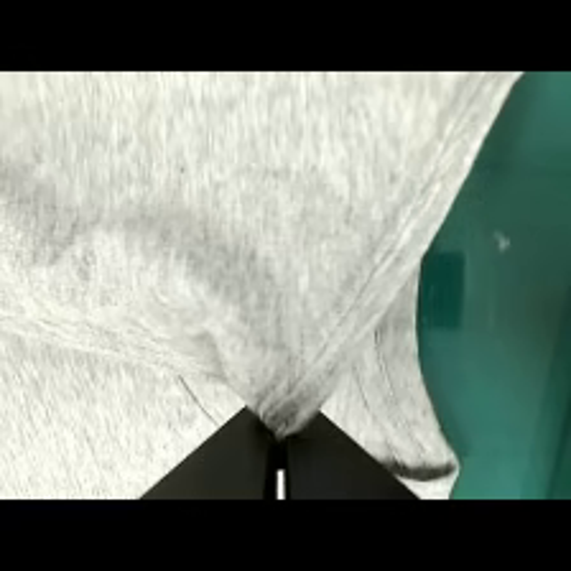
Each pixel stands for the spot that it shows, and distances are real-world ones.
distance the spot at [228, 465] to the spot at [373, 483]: 2.8 centimetres
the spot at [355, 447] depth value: 12.7 centimetres
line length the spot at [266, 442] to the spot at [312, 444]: 1.0 centimetres
